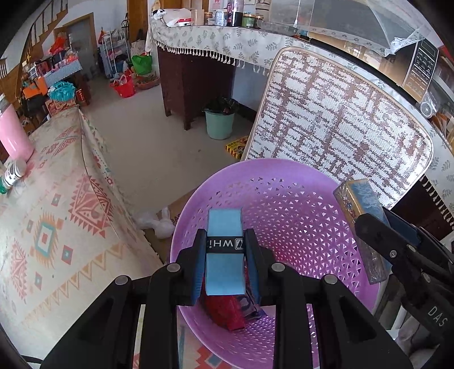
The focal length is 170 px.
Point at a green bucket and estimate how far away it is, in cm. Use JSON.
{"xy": [220, 125], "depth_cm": 124.7}
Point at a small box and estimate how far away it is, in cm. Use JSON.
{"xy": [235, 148], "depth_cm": 128.1}
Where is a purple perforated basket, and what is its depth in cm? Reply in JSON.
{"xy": [286, 199], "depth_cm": 22.5}
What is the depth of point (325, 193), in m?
0.190
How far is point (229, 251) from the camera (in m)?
0.107
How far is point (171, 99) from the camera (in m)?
1.311
